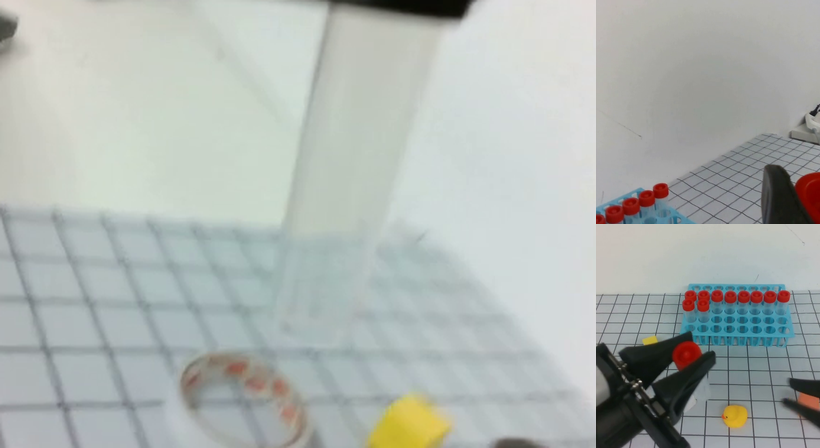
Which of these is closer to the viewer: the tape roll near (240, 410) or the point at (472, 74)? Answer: the tape roll near (240, 410)
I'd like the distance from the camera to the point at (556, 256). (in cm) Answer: 76.0 centimetres
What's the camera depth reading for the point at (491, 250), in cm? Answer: 81.7 centimetres
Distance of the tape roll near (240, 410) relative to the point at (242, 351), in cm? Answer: 5.9 centimetres
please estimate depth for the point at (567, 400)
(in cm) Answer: 71.8 centimetres
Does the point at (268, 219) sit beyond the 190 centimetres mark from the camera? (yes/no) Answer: no
